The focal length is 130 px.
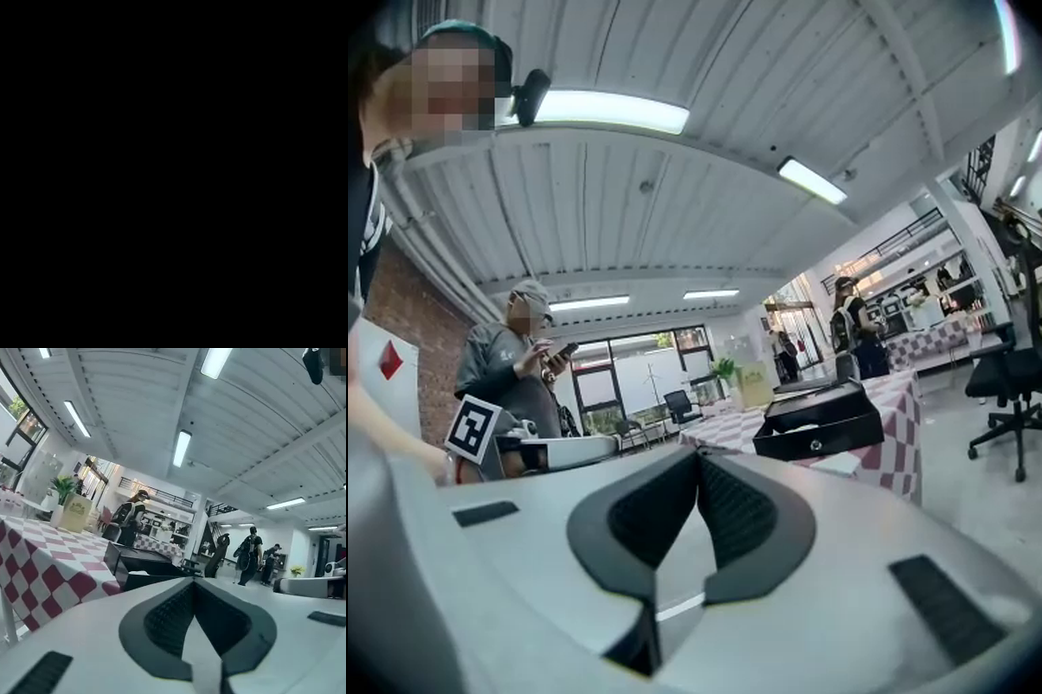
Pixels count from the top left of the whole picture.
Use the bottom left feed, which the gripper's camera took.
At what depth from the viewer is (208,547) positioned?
3.371 m

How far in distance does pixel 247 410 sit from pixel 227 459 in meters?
1.349

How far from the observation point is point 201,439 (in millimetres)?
2325

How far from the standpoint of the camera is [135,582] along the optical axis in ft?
1.141

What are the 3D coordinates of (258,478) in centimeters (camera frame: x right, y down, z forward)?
(218.3, -107.9, 281.4)

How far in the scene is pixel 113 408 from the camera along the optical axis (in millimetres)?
2089

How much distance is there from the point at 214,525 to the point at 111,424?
4.778 m

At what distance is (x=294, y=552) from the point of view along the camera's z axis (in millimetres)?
3773

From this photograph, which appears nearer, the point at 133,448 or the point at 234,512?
the point at 133,448

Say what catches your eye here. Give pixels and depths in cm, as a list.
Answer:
- box (139, 568): 49.1 cm

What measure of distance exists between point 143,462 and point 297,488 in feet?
15.308

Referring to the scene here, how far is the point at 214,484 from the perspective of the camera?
390.8 centimetres

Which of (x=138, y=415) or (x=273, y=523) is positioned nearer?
(x=138, y=415)

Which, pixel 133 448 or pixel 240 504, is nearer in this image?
pixel 133 448

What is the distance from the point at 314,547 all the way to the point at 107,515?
901.1 centimetres

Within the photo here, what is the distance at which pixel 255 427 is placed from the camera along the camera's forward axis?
4.998ft

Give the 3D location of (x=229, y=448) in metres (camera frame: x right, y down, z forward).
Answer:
(1.126, -1.490, 2.267)

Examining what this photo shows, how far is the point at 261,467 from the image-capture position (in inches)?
88.17
